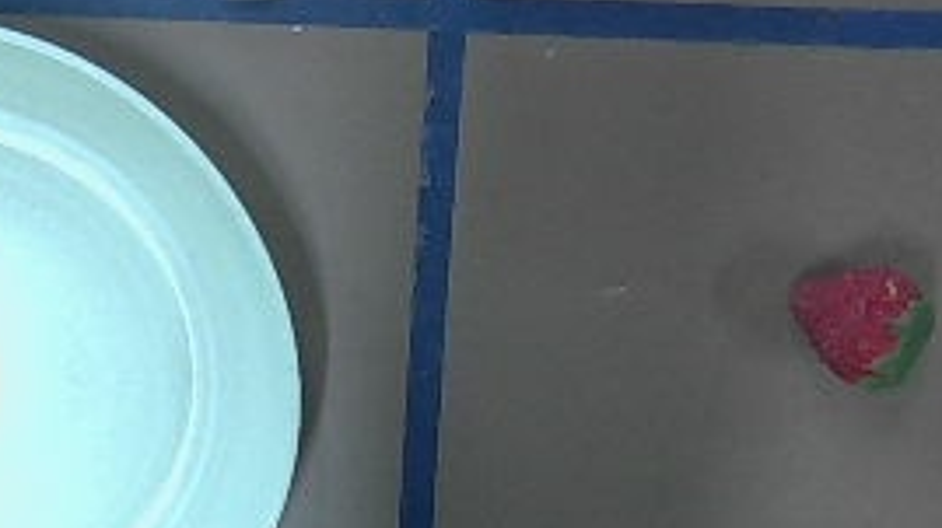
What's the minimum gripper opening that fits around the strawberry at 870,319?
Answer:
3.4 centimetres
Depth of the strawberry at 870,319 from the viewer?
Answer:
42.9 centimetres
